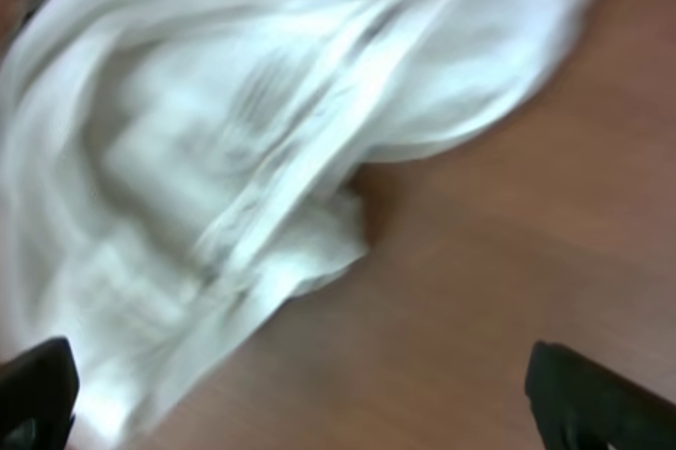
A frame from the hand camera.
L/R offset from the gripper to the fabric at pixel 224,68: left 4.0 centimetres
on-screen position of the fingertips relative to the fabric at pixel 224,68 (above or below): below
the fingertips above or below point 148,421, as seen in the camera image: above
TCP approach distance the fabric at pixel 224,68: 14.4 centimetres
